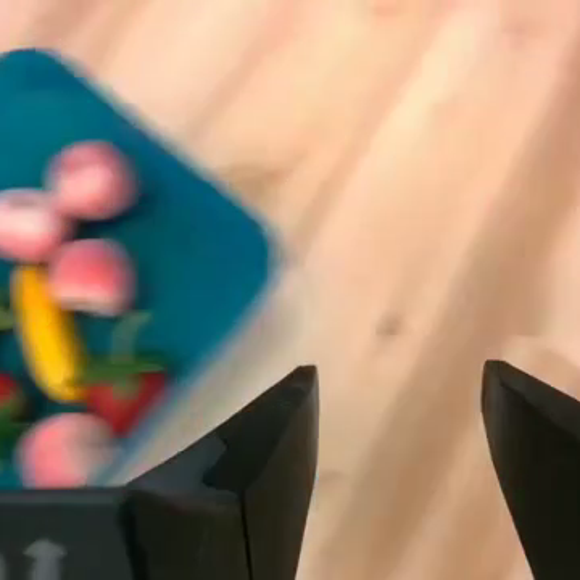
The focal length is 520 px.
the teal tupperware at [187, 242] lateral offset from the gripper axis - 3.4 in left
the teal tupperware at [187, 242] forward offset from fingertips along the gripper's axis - 5.4 in
